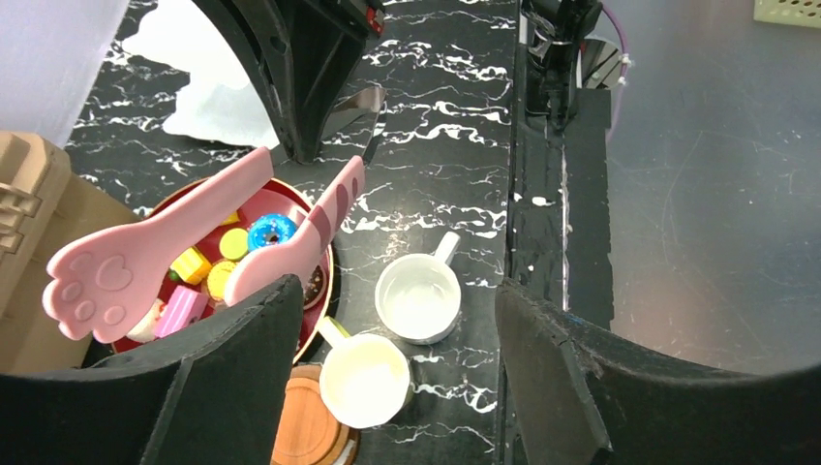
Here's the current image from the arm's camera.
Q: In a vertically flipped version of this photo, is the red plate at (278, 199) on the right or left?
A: left
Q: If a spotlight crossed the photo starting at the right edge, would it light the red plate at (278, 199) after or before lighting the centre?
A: after
